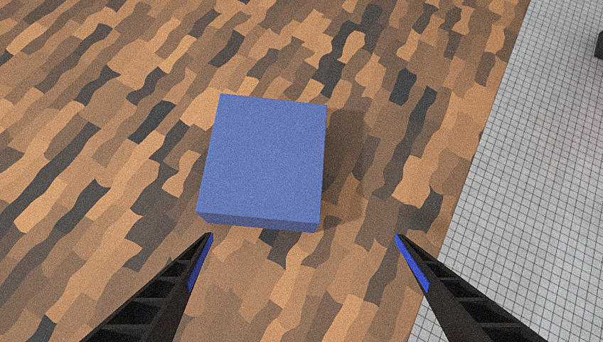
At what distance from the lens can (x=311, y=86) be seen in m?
0.391

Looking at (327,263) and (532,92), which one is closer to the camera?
(327,263)

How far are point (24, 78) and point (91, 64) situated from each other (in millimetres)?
75

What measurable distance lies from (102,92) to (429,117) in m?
0.398

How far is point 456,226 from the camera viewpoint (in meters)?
1.240

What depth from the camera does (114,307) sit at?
0.947ft

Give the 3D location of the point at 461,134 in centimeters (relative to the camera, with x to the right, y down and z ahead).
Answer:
(19.6, -4.5, 38.1)

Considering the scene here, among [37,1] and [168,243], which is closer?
[168,243]

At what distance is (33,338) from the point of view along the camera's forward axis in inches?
10.86

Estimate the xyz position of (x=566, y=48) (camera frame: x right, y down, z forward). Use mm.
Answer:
(1385, -637, 1620)

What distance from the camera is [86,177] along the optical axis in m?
0.330

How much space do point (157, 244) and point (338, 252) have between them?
184 millimetres

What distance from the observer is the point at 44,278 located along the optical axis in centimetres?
29.3

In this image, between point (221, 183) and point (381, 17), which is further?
point (381, 17)

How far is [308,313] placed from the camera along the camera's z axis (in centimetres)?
29.8

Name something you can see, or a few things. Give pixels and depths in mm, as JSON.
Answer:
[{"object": "box", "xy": [264, 164], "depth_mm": 294}]

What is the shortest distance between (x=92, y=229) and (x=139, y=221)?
0.146ft

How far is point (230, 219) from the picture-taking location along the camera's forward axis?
0.295 metres
